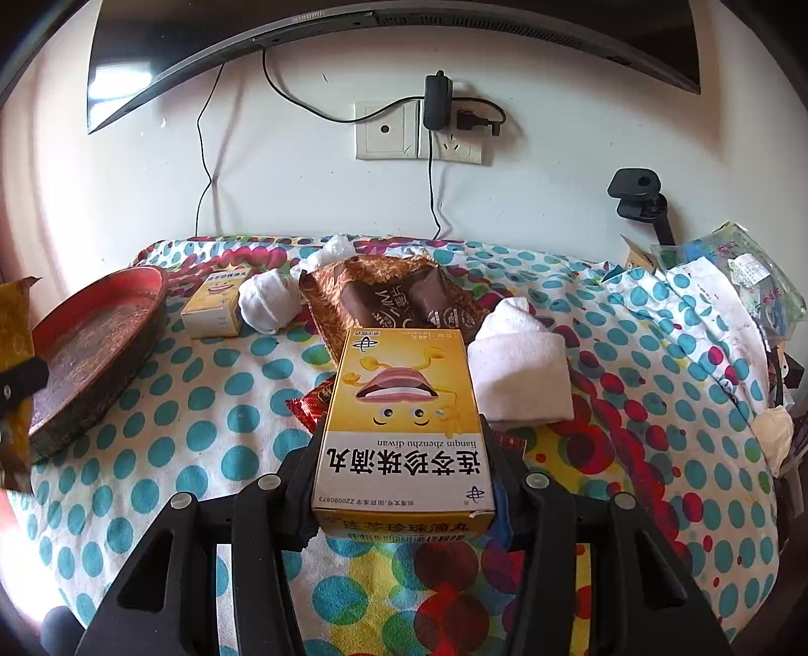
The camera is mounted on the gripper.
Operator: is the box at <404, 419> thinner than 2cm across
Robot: Nope.
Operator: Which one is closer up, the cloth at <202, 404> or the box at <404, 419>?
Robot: The box is closer.
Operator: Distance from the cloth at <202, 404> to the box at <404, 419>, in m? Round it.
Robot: It comes to 0.17m.
